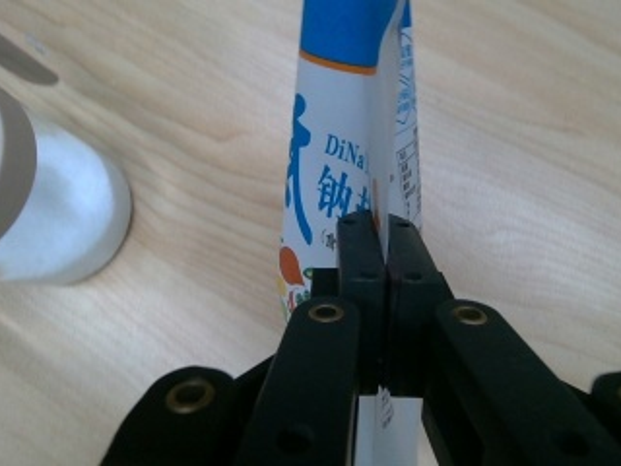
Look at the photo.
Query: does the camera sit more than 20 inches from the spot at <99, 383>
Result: No
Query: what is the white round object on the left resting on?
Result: it's resting on the light wood-look surface.
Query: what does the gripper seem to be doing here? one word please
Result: grasping
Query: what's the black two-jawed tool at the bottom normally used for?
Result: it's used for gripping and picking things up.
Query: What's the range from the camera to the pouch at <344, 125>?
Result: Roughly 4.5 inches
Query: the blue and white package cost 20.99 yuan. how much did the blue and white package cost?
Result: it cost 20.99 yuan.
